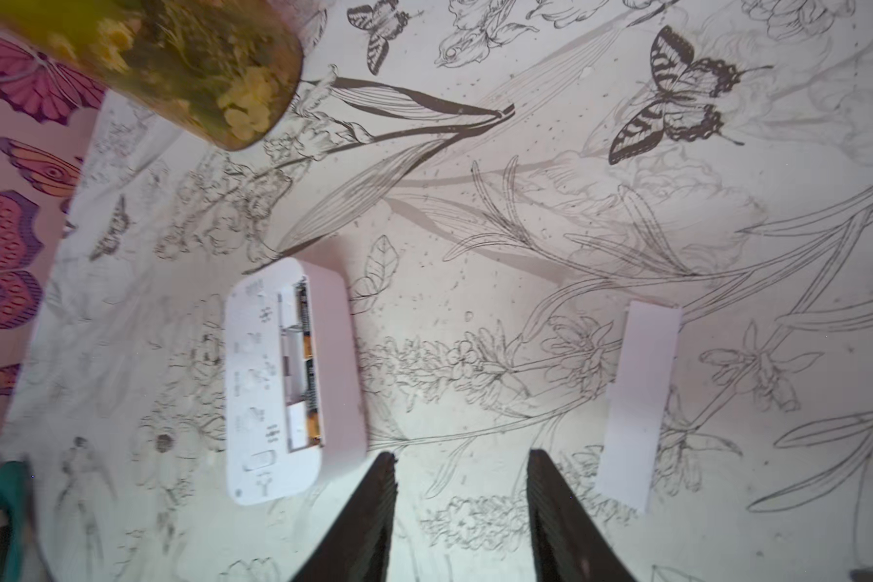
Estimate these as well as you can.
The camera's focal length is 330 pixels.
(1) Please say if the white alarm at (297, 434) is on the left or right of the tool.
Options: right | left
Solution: left
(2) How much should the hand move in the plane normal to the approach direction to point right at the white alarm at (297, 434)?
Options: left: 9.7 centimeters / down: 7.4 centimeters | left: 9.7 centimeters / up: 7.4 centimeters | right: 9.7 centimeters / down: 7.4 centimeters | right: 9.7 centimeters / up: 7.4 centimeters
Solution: left: 9.7 centimeters / down: 7.4 centimeters
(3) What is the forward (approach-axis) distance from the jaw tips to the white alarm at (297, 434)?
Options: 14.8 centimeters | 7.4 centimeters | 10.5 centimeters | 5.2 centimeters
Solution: 7.4 centimeters
